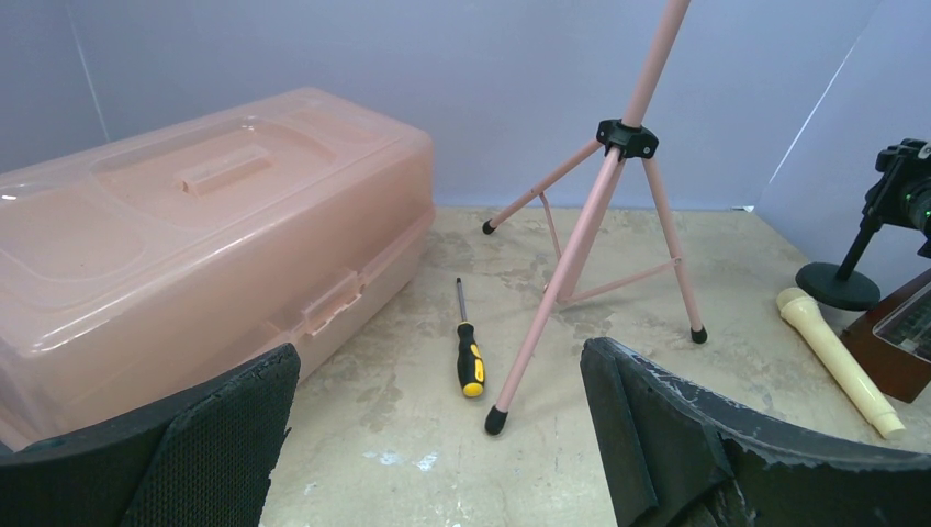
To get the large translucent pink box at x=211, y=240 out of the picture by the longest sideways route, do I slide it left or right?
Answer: right
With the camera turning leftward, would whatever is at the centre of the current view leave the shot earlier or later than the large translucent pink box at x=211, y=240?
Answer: earlier
